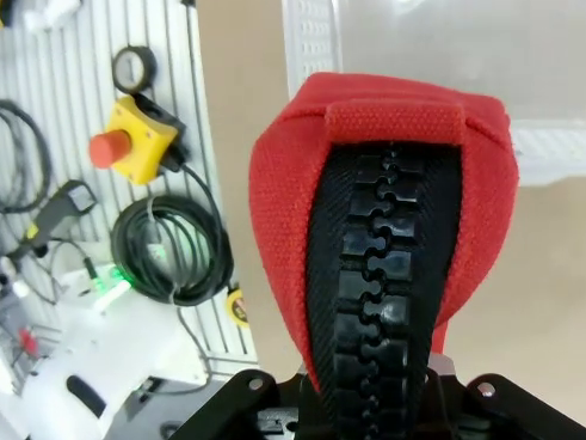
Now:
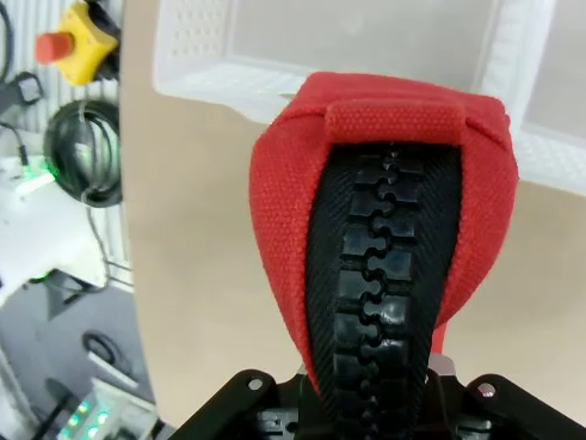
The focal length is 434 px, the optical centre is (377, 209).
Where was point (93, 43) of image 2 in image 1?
[153, 136]
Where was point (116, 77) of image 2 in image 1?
[183, 167]
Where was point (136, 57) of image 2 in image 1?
[231, 142]
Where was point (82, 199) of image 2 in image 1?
[171, 300]
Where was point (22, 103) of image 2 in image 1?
[75, 213]
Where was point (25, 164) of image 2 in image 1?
[94, 276]
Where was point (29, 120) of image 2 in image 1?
[84, 230]
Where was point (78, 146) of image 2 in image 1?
[151, 247]
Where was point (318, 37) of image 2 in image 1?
hidden
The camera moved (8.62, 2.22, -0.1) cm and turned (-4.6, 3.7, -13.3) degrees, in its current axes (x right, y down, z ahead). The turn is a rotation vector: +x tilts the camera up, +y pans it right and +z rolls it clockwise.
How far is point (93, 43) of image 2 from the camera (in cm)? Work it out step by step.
Match in image 1: (153, 136)
Lens distortion: too large to triangulate
Estimated depth ≈ 39.3 cm
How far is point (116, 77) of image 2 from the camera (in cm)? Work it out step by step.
Match in image 1: (183, 167)
Lens distortion: too large to triangulate
Estimated depth ≈ 44.6 cm
